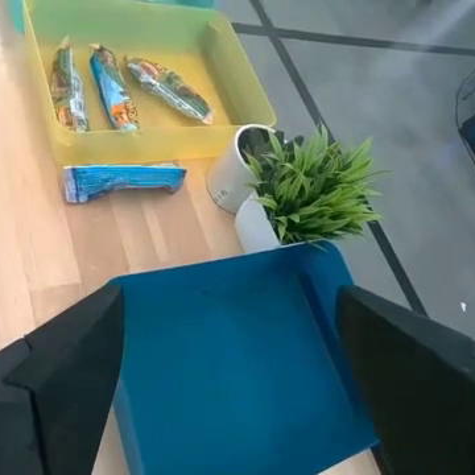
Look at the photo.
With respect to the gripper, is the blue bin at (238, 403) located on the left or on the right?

Right

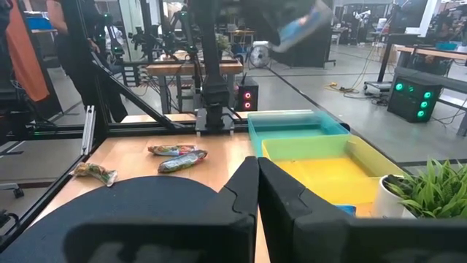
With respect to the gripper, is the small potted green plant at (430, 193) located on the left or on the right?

Right

